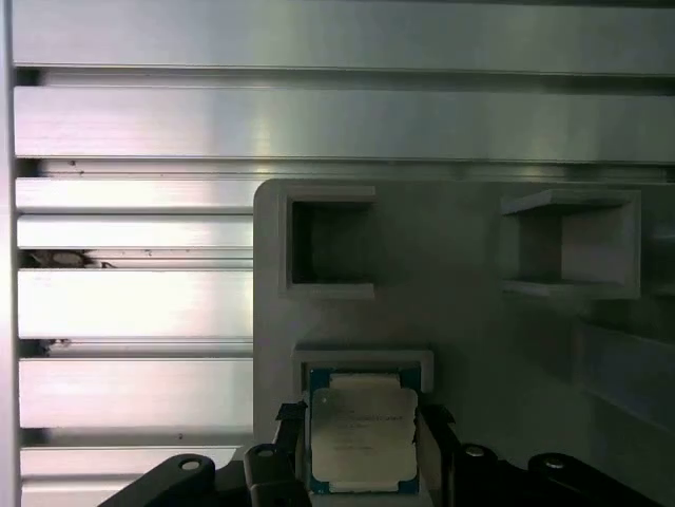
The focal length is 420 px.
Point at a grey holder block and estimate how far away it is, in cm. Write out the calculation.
Pixel: (577, 235)
Opposite edges: (517, 243), (640, 243)
Apparent size = 640 − 517 = 123 px
Actual size ≈ 4.6 cm
Distance = focal length × actual size ÷ apparent size = 420 × 4.6 ÷ 123 = 15.7 cm
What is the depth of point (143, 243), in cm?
18.4
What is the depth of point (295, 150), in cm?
18.4
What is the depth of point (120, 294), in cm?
18.3
